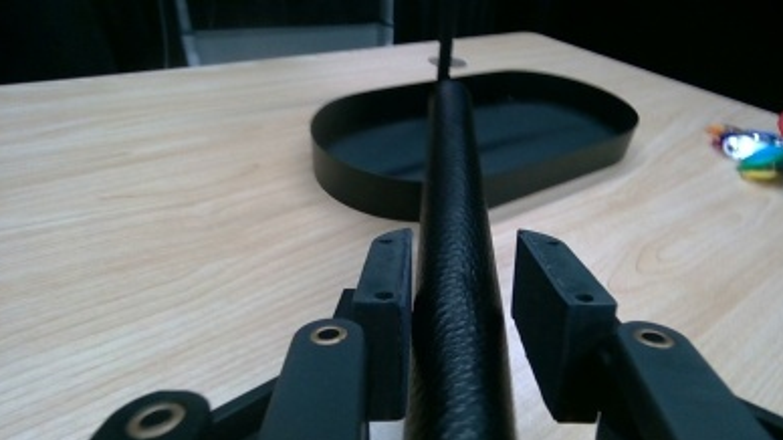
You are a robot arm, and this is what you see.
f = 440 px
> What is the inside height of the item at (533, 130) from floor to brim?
Approx. 28 mm.
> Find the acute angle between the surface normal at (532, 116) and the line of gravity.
Approx. 2 deg.
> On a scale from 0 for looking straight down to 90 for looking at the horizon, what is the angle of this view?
Approx. 54 deg.
